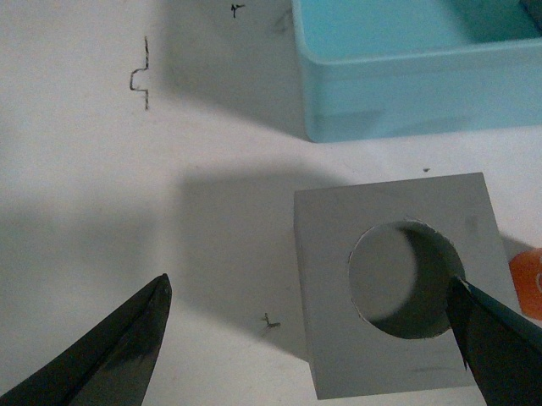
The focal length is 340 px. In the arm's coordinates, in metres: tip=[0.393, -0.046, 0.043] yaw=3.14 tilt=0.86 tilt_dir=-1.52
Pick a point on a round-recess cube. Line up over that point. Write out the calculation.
Round-recess cube: at (331, 254)
Spot straight below the gripper: (291, 305)
Error right in the image ~ 0.016 m
Error up in the image ~ 0.017 m
Image right, in the arm's axes = (cos(yaw), sin(yaw)) = (cos(3.14), sin(3.14)) = (-1.000, 0.002)
Image up, in the arm's axes = (-sin(yaw), cos(yaw)) = (-0.002, -1.000)
Move = error right * image right + error up * image up = 0.016 * (-1.000, 0.002) + 0.017 * (-0.002, -1.000) = (-0.016, -0.017) m
Goal = tip + move = (0.393, -0.046) + (-0.016, -0.017) = (0.377, -0.063) m
Length of the move = sqrt((-0.016)**2 + (-0.017)**2) = 0.023 m
Already lined up (within 0.02 m)? 0.023 >= 0.02, so no
